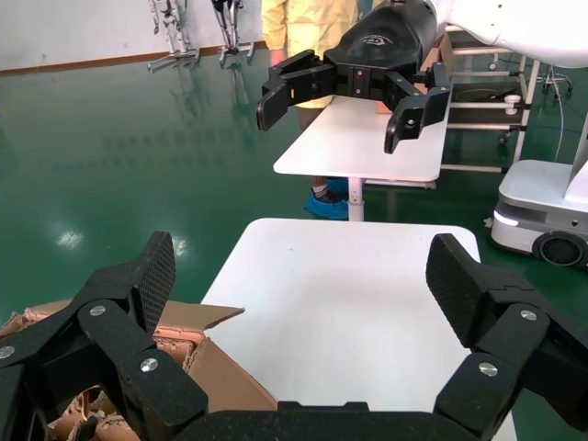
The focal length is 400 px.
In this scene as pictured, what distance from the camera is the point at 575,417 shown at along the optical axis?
10.2 cm

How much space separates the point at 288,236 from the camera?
96.0cm

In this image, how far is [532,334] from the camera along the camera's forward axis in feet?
0.324

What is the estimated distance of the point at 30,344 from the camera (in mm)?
92

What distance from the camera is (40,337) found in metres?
0.095

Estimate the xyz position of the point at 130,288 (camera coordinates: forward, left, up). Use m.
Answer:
(0.115, 0.048, -0.020)

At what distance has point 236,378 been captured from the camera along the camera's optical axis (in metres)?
0.427

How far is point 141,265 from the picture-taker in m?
0.127

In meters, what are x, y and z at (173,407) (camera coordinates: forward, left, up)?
(0.074, 0.023, -0.035)

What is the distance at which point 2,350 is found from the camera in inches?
3.53

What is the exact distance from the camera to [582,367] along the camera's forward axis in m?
0.098

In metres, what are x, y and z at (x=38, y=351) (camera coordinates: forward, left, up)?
(0.090, 0.060, -0.031)

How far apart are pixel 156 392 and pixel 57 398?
0.130 feet

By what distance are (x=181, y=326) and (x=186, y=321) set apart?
1.7cm

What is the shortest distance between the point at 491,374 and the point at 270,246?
85.2 centimetres

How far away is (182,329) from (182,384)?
382mm
